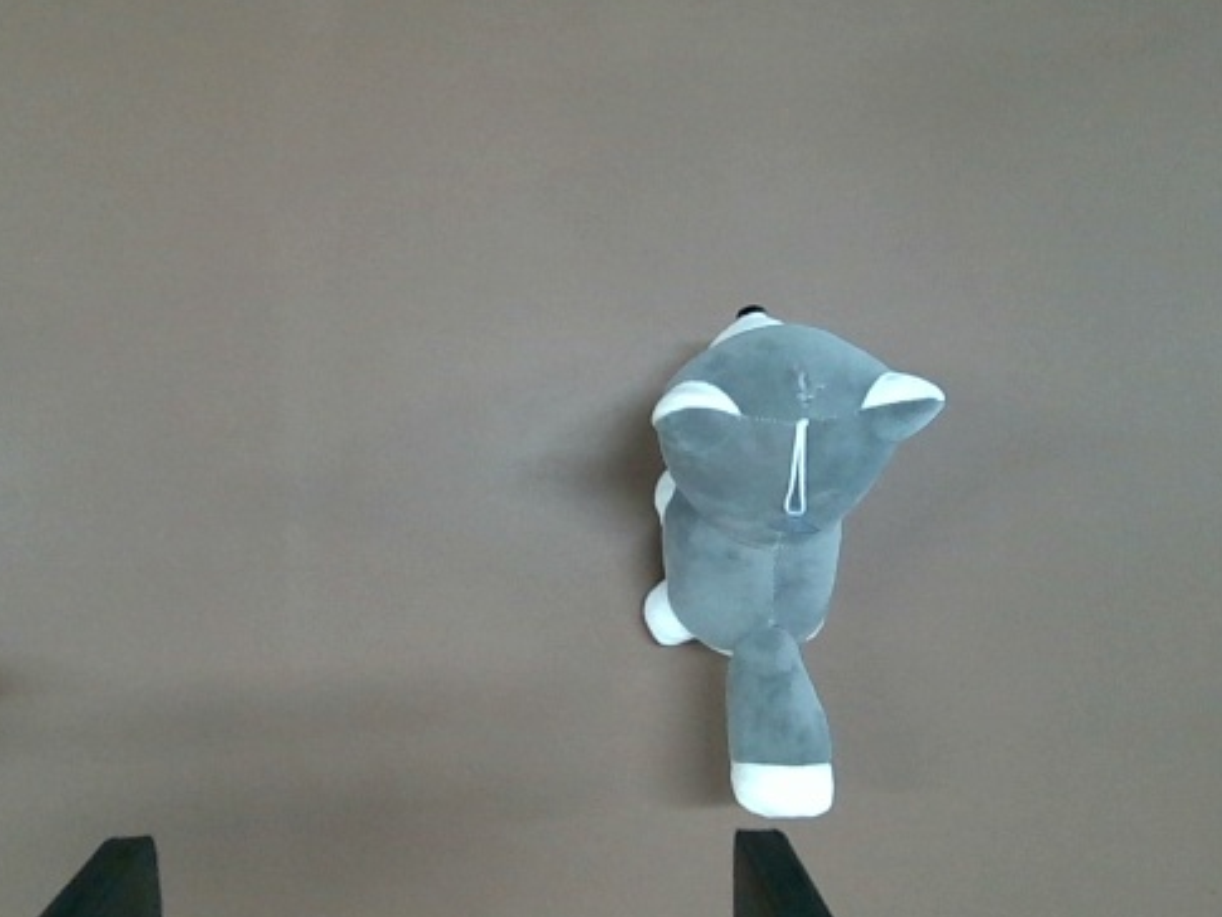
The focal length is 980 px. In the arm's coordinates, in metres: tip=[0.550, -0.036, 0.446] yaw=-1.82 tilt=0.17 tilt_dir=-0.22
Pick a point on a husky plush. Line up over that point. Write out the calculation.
Husky plush: pixel (777, 421)
Spot straight below the gripper: (494, 631)
Error right in the picture ≈ 0.139 m
Error up in the picture ≈ 0.109 m
Picture right, in the arm's axes = (cos(yaw), sin(yaw)) = (cos(-1.82), sin(-1.82)) = (-0.247, -0.969)
Picture up, in the arm's axes = (-sin(yaw), cos(yaw)) = (0.969, -0.247)
Move = error right × picture right + error up × picture up = 0.139 × (-0.247, -0.969) + 0.109 × (0.969, -0.247) = (0.071, -0.162) m
Goal = tip + move = (0.550, -0.036) + (0.071, -0.162) = (0.621, -0.198) m
Length of the move = √(0.071² + (-0.162)²) = 0.177 m
Lined up before the move (within 0.02 m)? 0.177 ≥ 0.02, so no
